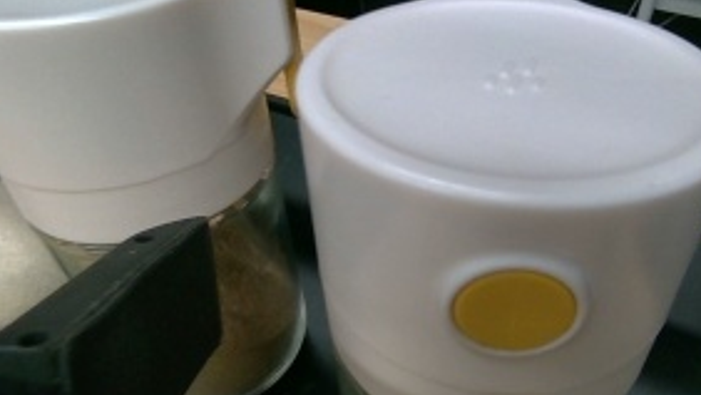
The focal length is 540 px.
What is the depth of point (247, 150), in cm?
12.2
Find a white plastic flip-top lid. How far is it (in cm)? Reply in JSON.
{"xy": [495, 88], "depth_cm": 7.1}
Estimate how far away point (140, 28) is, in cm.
9.2
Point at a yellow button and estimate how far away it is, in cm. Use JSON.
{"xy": [515, 306], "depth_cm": 6.1}
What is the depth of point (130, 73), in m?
0.10
